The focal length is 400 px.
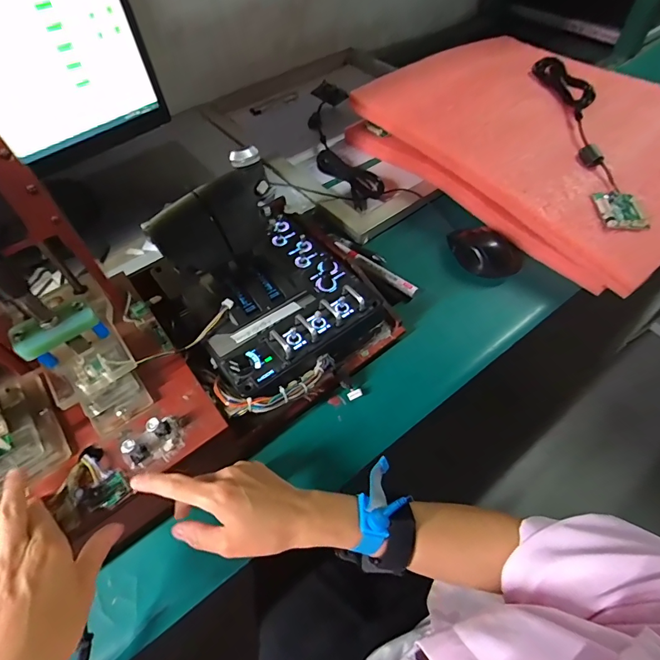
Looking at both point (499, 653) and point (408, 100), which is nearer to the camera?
point (499, 653)

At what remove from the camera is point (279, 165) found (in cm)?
68.1

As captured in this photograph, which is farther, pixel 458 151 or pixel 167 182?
pixel 167 182

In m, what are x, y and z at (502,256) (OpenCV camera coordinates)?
(0.228, -0.097, 0.525)

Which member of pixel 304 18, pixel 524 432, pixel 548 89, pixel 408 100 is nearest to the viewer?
pixel 408 100

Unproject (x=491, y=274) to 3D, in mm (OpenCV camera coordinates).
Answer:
(215, -74, 529)

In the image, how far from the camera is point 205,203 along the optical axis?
16.54 inches

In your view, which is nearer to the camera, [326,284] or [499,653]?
[499,653]

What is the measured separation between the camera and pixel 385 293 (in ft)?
1.735

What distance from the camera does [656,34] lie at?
40.41 inches

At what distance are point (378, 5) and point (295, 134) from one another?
57.6 centimetres

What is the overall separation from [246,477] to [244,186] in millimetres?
299

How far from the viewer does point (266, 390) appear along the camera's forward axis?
1.253 ft

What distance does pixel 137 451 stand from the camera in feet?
1.101

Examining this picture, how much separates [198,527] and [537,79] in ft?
2.746

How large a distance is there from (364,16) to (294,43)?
34.7cm

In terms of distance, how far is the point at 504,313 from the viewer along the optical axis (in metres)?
0.521

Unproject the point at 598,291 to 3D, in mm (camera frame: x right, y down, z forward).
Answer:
(346, -50, 511)

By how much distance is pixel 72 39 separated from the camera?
20.50 inches

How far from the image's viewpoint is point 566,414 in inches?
52.14

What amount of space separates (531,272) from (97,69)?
26.26 inches

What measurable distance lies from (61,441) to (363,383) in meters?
0.295

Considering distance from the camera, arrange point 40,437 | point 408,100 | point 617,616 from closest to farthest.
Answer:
point 617,616 < point 40,437 < point 408,100
